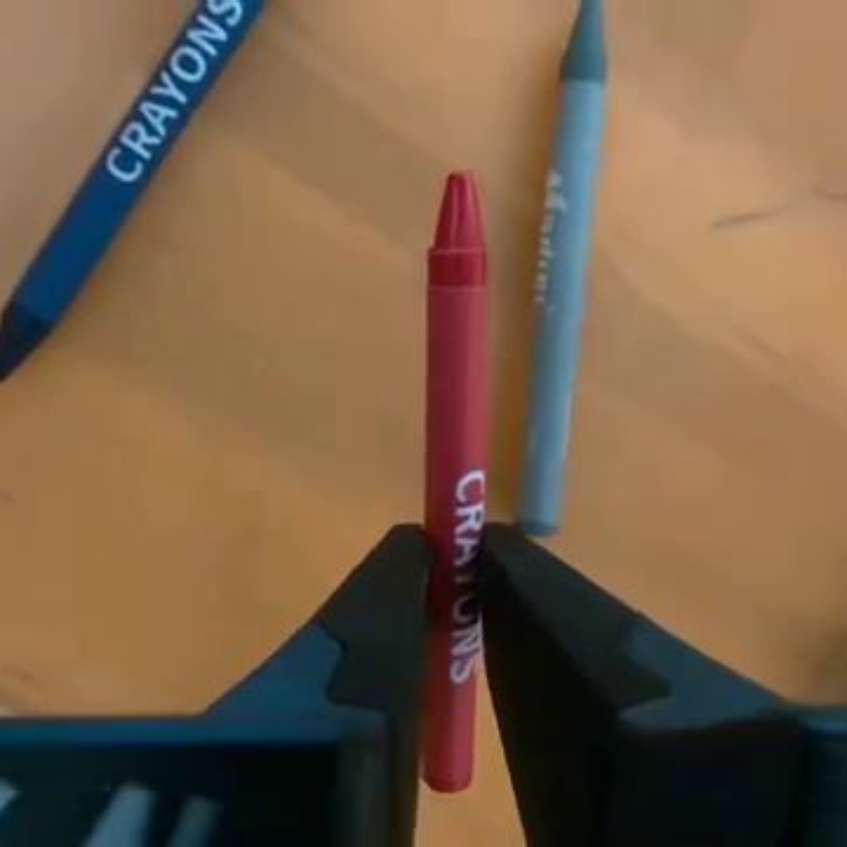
[request] The red crayon length?
[reply] ~8.2 centimetres
[request] How far from the camera would you say the red crayon is?
[reply] ~9.3 centimetres
